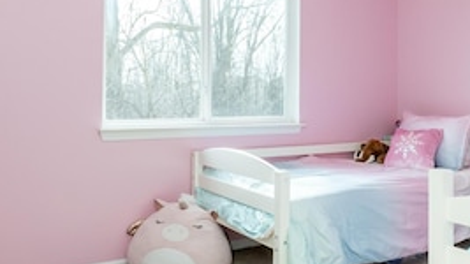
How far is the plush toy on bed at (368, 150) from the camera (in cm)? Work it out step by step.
Endpoints: (353, 152), (387, 152)
True size ≈ 24.8 cm
Size in the image = 387 - 353 = 34 px
Focal length ≈ 540 px
Depth = focal length × true size / size in the image = 540 × 24.8 / 34 = 393.9 cm
